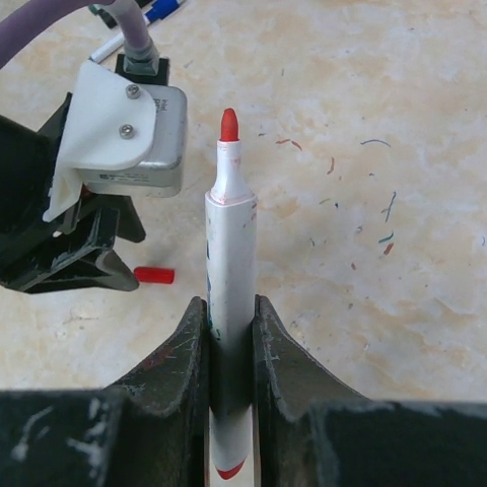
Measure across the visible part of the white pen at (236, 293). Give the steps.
Actual size: about 1.2 cm
Endpoints: (209, 293), (254, 294)
Apparent size = sqrt((254 - 209)^2 + (294 - 293)^2) = 45 px
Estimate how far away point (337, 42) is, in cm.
37.4
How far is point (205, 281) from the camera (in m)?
0.338
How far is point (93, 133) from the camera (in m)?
0.168
